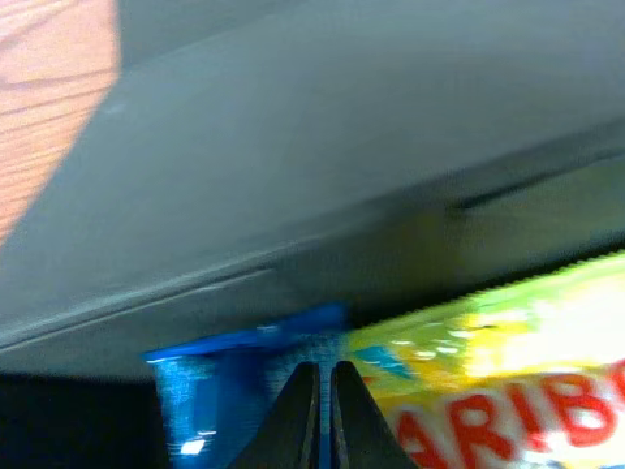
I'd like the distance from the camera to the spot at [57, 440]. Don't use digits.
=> Eleven centimetres.
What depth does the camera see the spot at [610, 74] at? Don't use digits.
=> Ten centimetres.
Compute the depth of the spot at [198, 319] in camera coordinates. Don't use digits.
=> Eleven centimetres.
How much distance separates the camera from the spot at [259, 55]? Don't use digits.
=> Eighteen centimetres.
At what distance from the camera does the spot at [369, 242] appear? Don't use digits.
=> Nine centimetres.
